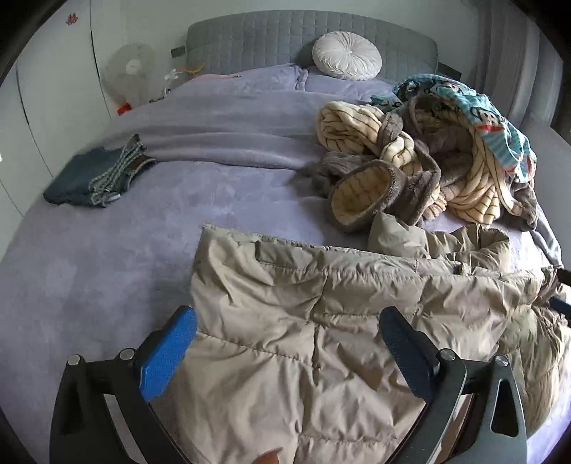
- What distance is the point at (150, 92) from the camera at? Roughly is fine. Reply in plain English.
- Relative to the camera, the point at (150, 92) sits at a depth of 102 centimetres.
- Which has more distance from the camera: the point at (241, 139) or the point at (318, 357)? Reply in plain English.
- From the camera's viewpoint, the farther of the point at (318, 357) and the point at (241, 139) is the point at (241, 139).
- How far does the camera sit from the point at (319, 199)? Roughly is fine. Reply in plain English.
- In this image, the depth of the point at (319, 199) is roughly 34 centimetres.
